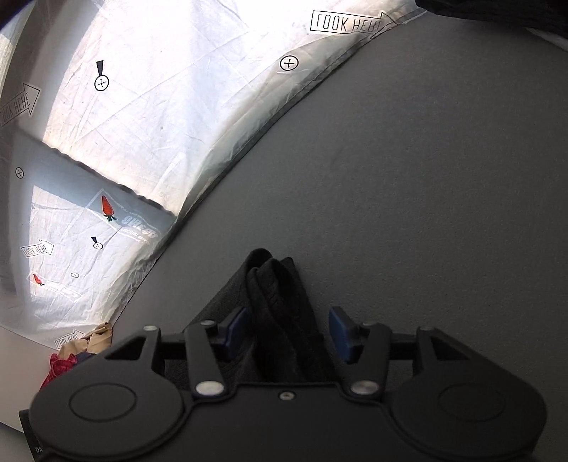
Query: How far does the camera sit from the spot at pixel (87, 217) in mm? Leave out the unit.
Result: 460
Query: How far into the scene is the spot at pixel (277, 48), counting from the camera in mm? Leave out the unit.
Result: 329
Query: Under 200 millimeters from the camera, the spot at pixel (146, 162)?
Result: No.
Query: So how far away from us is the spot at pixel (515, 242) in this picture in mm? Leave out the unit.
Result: 106
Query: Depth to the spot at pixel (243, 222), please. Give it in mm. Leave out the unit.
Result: 328
